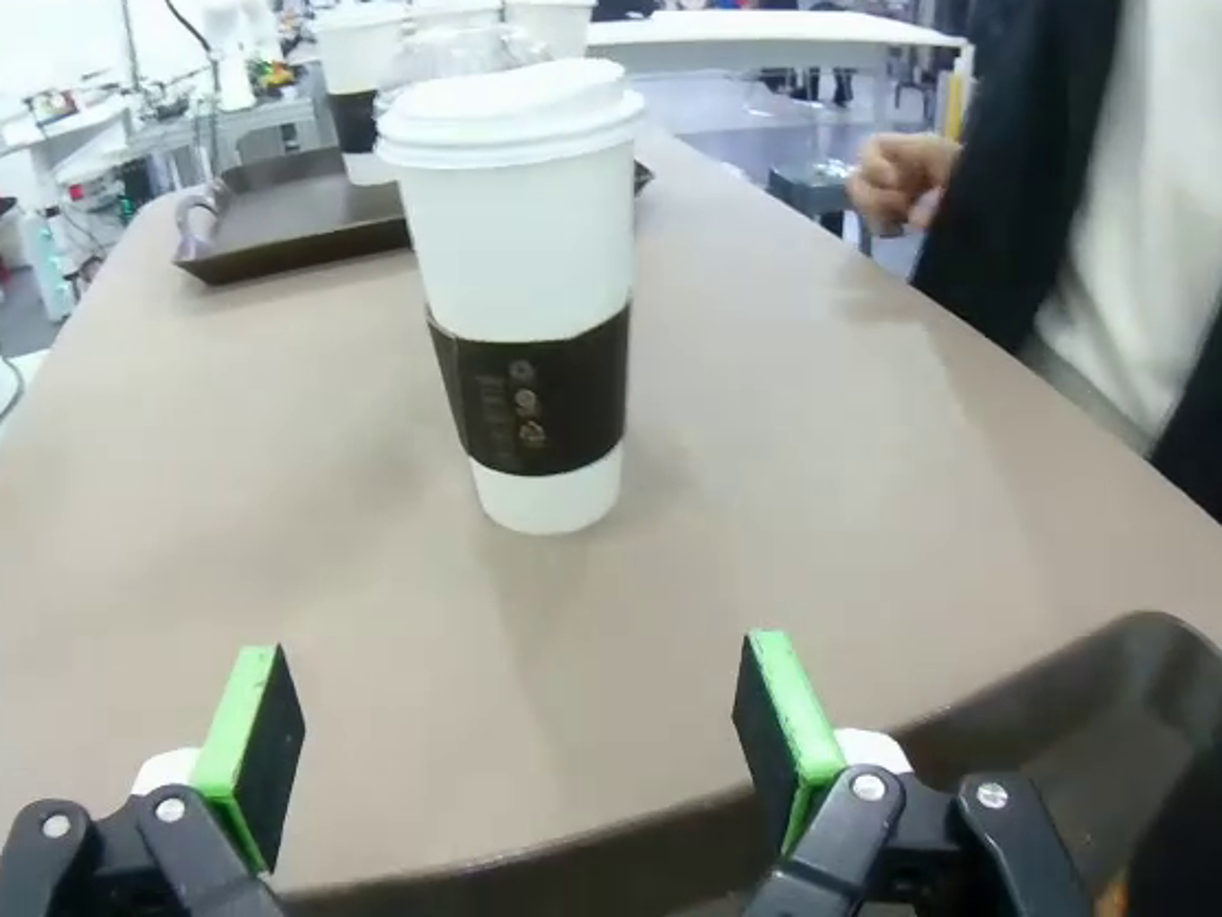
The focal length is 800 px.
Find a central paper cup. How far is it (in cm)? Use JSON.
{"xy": [529, 303], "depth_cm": 25.1}
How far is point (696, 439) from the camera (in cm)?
36.1
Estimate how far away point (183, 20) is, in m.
1.929
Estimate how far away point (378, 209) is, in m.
0.664
